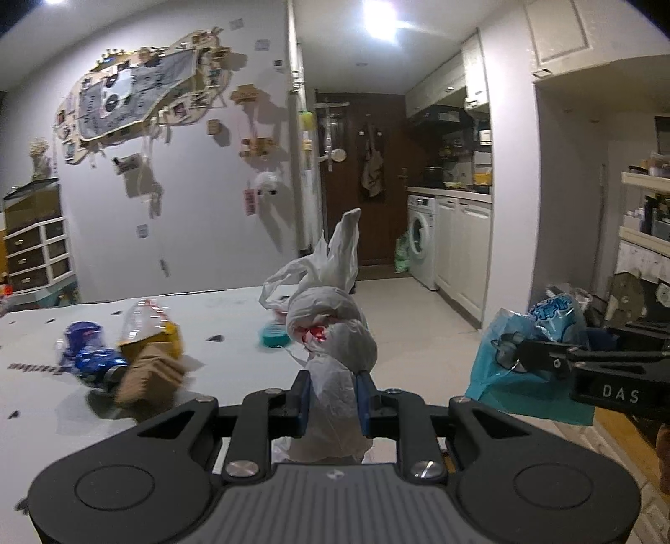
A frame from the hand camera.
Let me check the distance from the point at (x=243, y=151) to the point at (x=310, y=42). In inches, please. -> 49.5 inches
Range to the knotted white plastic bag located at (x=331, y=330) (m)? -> 0.156 metres
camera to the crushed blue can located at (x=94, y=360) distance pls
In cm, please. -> 32.0 centimetres
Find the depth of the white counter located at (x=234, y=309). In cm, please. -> 60.3 centimetres
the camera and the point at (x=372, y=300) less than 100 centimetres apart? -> no
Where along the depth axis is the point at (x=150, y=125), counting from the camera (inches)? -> 38.1 inches
